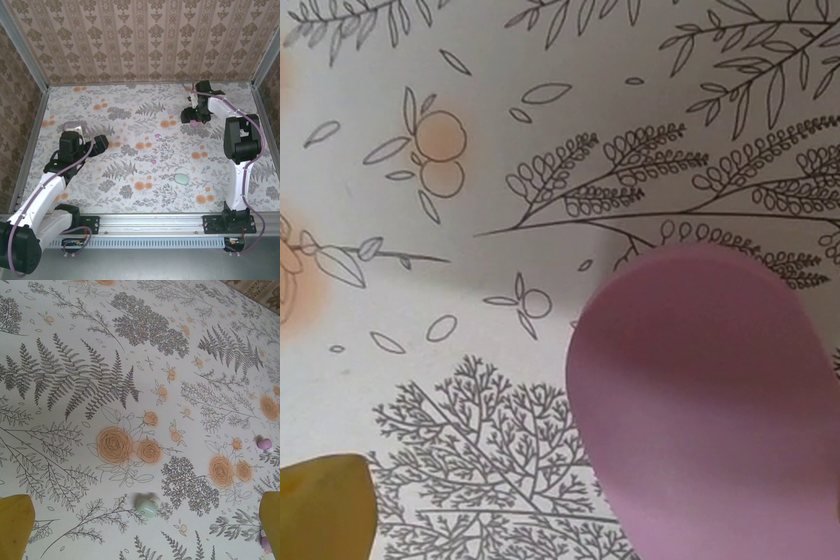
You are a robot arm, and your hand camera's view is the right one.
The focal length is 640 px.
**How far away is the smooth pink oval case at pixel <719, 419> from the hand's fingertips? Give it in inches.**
0.7

